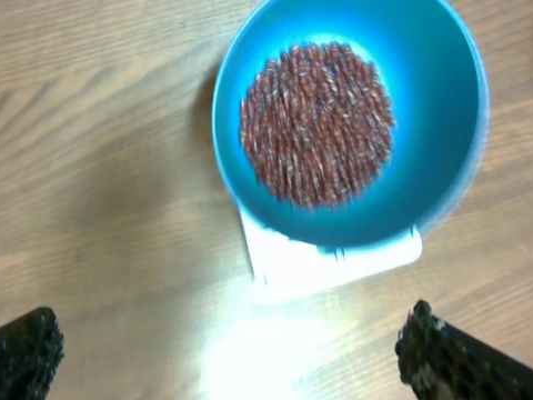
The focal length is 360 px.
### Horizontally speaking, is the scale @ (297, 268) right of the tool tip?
Yes

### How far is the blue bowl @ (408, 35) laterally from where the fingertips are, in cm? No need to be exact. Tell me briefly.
Roughly 11 cm right.

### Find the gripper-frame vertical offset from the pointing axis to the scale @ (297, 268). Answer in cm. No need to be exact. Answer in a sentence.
Go 12 cm down.

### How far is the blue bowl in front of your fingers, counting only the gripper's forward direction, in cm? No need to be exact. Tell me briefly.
Close to 19 cm.

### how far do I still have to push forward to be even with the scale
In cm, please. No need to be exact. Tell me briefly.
The scale: 19 cm.

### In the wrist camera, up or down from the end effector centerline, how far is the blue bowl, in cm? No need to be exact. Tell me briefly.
7 cm up relative to the gripper axis.

